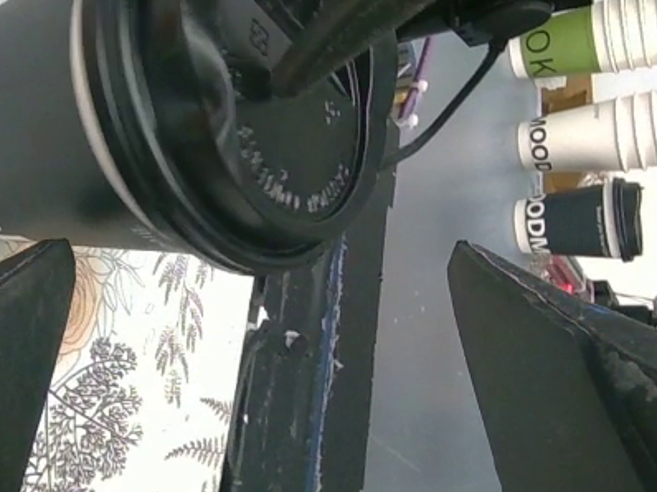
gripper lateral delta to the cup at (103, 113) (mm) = left 27
